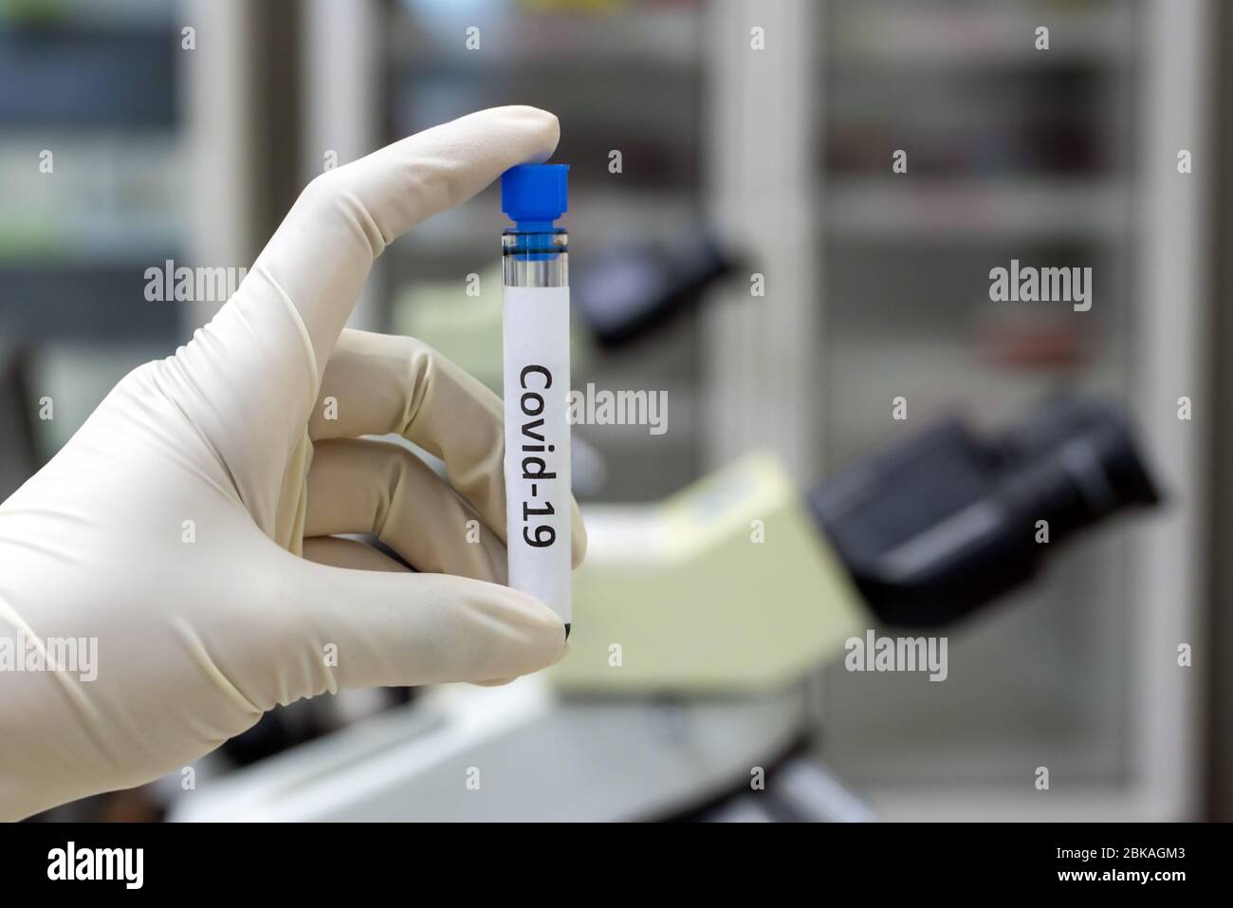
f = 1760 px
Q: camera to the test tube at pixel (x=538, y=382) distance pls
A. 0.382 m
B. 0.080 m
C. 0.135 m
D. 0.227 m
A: A. 0.382 m
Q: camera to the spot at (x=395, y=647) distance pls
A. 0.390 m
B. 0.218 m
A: A. 0.390 m
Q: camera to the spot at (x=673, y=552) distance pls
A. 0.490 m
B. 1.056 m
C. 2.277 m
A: A. 0.490 m
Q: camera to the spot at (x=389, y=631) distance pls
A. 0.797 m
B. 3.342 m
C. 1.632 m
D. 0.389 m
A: D. 0.389 m
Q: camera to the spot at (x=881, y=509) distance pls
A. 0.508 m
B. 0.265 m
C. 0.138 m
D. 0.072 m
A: A. 0.508 m
